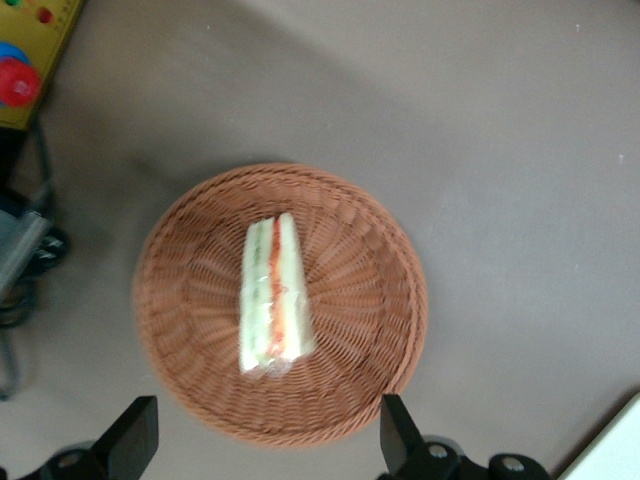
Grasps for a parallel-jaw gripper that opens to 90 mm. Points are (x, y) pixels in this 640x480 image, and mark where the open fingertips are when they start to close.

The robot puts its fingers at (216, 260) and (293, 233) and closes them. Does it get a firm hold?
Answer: No

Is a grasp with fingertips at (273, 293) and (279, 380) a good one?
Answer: No

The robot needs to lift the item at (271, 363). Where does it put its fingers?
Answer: [[232, 336], [317, 324]]

